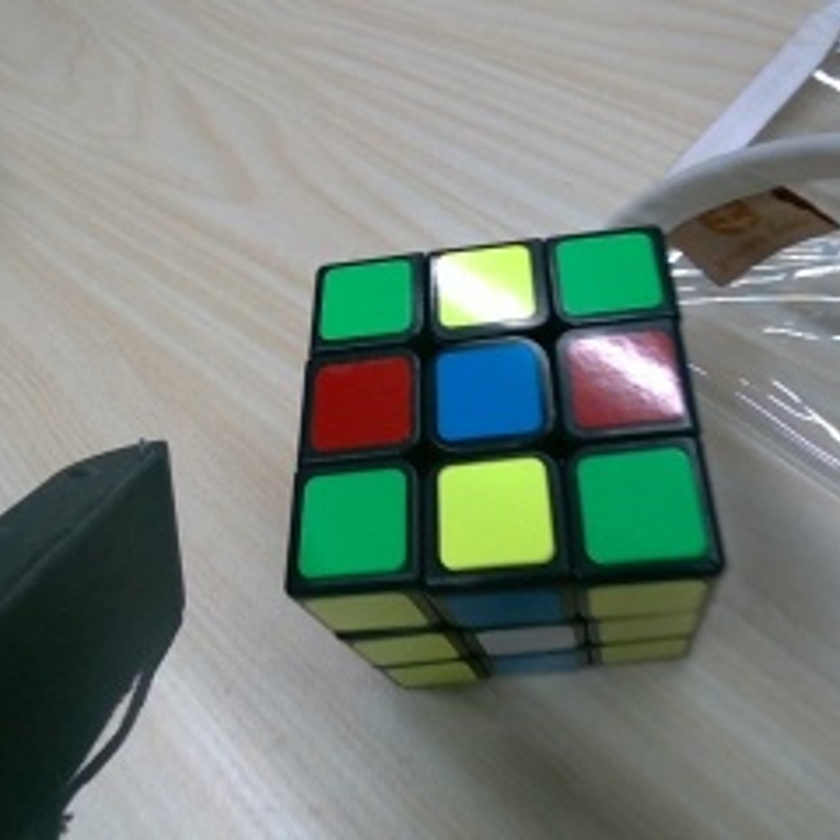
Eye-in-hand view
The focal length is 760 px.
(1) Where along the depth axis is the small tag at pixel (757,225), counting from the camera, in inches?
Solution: 5.8 inches.
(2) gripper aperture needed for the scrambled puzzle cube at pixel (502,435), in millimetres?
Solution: 54 millimetres.
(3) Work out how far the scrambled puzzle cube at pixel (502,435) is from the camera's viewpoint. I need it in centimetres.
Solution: 10.3 centimetres.
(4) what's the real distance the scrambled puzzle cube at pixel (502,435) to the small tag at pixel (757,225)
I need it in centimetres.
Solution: 8.0 centimetres.
